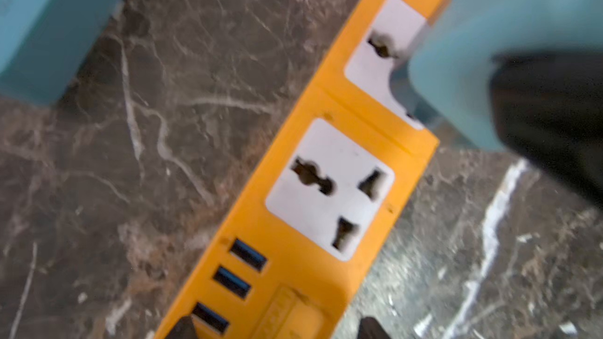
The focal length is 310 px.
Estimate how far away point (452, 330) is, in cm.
13.9
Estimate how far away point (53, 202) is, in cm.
12.5
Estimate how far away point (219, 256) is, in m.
0.10
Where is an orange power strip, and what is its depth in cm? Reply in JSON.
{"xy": [273, 283], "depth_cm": 10.2}
